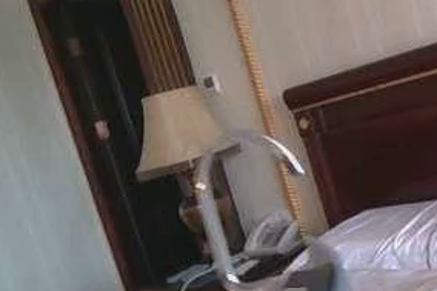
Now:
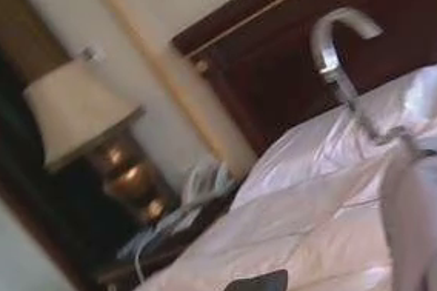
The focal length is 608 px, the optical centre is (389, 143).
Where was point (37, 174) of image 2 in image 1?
[129, 179]
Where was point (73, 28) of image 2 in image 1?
[203, 56]
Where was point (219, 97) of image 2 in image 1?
[311, 158]
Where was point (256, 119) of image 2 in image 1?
[339, 189]
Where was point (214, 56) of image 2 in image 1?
[318, 117]
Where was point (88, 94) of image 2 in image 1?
[195, 120]
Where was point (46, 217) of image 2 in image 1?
[125, 220]
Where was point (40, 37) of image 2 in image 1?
[174, 56]
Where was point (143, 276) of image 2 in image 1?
out of view
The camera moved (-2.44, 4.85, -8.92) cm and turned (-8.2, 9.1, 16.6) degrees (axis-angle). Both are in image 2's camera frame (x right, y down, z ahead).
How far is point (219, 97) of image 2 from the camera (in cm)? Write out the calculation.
Match in image 1: (311, 158)
Lens distortion: small
With the camera's turn undone = (311, 158) rotated by (8.2, -9.1, -16.6) degrees = (206, 108)
Shift in x = 206 − 219 = -13 px
Pixels from centre = 206 − 389 = -183 px
Depth = (focal length × move right − pixels from centre × move ahead) ÷ shift = (608 × (-2.44) − (-183) × (-8.92)) ÷ (-13) = (-1483.52 − 1632.36) ÷ (-13) = -3115.88 ÷ (-13) = 239.7 cm
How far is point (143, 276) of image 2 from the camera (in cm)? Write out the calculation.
Match in image 1: out of view, so can't triangulate
Estimated depth ≈ 228.3 cm
